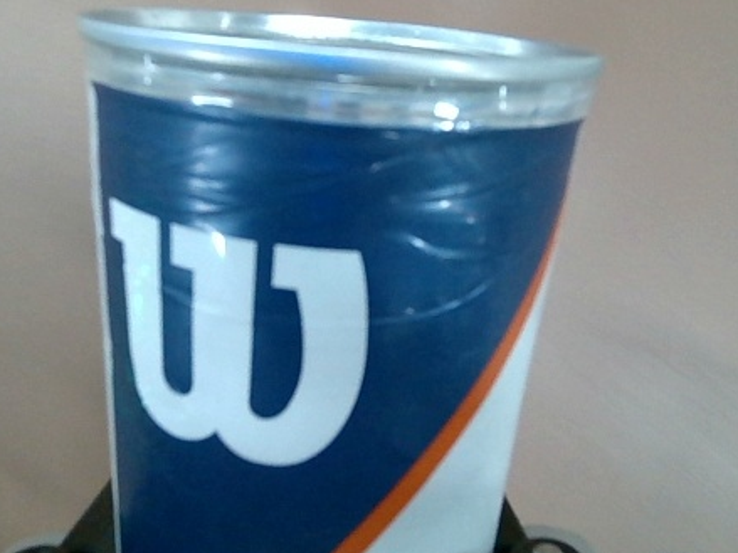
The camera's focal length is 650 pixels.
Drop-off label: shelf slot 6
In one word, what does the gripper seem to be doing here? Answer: Grasping
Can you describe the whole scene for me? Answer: A cylindrical container with a shiny metal rim fills most of the view, wrapped in a dark blue label with a big white W, an orange stripe and a white area. Dark parts, probably the gripper's fingers, show at the bottom on either side of it. Behind it is a plain, slightly blurry pinkish-beige background.
Answer this for the image: the point at (624, 73) closer to the camera than the can at (330, 326)? Answer: no
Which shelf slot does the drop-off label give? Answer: The label gives shelf slot 6.
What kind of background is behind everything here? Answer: It's a plain pinkish-beige surface with no clear details.
